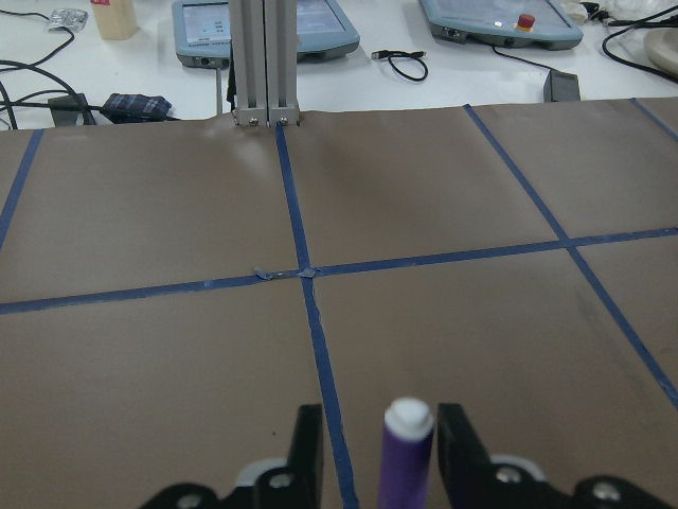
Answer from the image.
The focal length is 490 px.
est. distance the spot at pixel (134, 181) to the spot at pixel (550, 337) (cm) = 39.3
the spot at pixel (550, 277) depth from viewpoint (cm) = 42.2
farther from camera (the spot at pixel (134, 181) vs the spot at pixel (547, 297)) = spot at pixel (134, 181)
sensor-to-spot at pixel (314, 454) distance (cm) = 12.6
